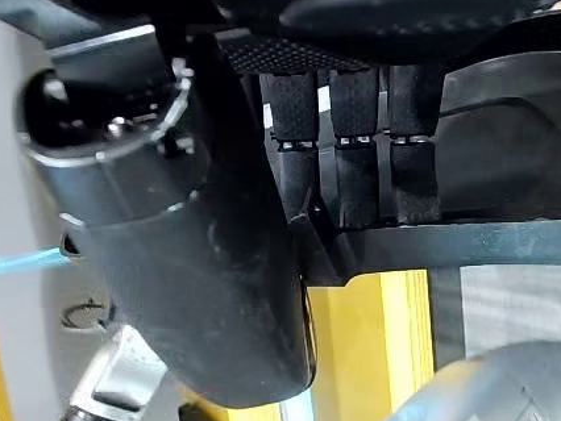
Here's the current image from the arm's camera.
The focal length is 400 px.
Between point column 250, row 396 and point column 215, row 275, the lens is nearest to point column 215, row 275.
